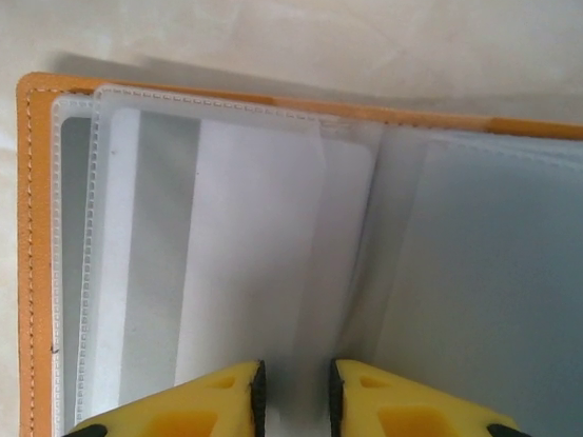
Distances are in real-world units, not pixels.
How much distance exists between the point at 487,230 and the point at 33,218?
9.9cm

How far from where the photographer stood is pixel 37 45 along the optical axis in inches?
3.91

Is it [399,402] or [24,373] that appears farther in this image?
[24,373]

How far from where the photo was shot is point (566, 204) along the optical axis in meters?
0.071

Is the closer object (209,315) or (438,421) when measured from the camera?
(438,421)

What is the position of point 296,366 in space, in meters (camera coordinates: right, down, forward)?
(0.001, 0.033, 0.090)

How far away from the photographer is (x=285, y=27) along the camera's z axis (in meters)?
0.088

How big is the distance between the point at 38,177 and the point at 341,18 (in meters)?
0.076

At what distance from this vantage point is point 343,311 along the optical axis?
0.086 metres

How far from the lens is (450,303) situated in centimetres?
8.0

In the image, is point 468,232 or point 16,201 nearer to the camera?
point 468,232

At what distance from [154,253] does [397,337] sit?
0.182 feet

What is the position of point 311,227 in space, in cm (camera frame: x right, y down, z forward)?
(0.4, 0.2, 8.5)

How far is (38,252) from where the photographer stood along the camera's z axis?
3.84 inches

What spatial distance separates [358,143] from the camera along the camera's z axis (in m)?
0.081

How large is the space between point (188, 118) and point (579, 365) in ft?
0.293

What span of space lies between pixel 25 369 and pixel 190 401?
60mm

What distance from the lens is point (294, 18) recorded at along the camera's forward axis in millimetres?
88

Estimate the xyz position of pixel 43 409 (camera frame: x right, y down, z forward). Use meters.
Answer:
(-0.063, 0.049, 0.105)

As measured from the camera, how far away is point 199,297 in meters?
0.092

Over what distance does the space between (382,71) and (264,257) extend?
1.81 inches
